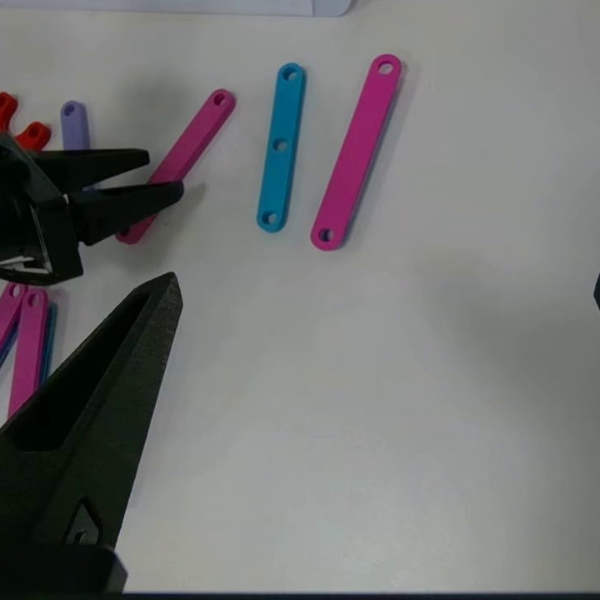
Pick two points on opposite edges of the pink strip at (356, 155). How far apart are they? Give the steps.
Real span ≈ 13.1 cm
Edge pixels: (323, 249), (393, 55)
Span in the image = √((393 - 323)² + (249 - 55)²) = 206 px
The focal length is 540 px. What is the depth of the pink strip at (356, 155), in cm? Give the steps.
Distance from the camera = focal length · real span / span in the image = 540 · 13.1 / 206 = 34.3 cm
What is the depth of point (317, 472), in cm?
31.1
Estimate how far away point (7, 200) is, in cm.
29.6
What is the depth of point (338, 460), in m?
0.309
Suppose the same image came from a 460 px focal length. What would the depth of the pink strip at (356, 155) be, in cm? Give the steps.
Distance from the camera = focal length · real span / span in the image = 460 · 13.1 / 206 = 29.3 cm
